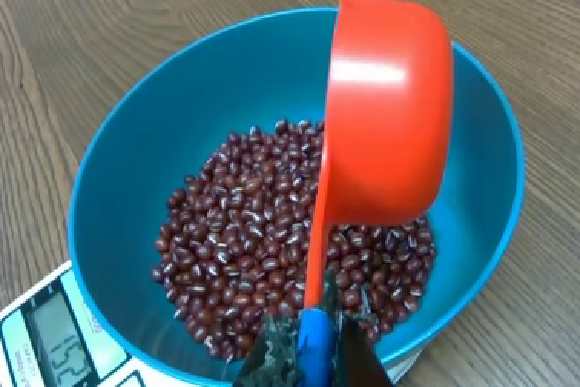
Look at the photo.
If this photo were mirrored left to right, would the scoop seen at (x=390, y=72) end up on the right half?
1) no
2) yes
1
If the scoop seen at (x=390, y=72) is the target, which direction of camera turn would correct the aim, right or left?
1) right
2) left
1
